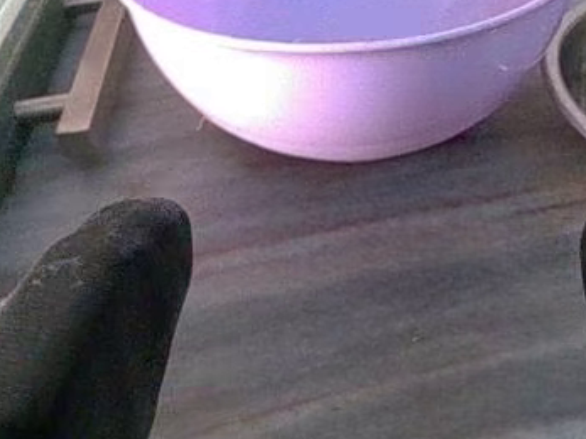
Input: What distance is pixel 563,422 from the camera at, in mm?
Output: Pixel 563,422 sits 145 mm from the camera.
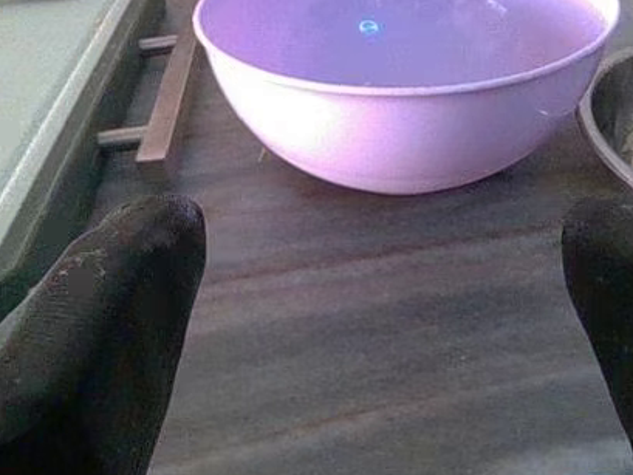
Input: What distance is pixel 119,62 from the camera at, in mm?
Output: Pixel 119,62 sits 284 mm from the camera.
